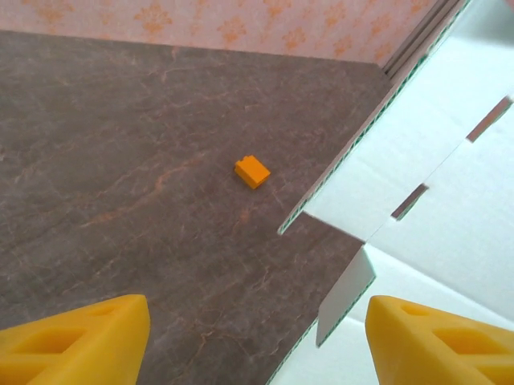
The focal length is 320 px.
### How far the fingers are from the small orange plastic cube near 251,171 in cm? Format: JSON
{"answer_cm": 34.5}

